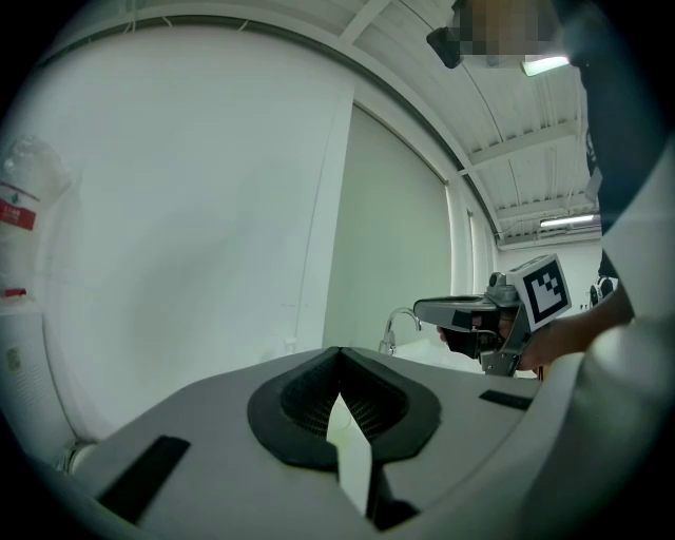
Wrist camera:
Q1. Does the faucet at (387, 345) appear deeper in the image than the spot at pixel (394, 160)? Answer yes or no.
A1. No.

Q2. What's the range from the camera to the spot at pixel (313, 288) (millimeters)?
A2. 515 mm.

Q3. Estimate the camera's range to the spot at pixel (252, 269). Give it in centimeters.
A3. 41.9 cm.

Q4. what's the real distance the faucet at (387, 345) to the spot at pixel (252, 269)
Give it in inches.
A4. 22.4 in.

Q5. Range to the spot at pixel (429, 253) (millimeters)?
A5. 1226 mm.

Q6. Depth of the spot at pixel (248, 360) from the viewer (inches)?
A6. 15.4 in.

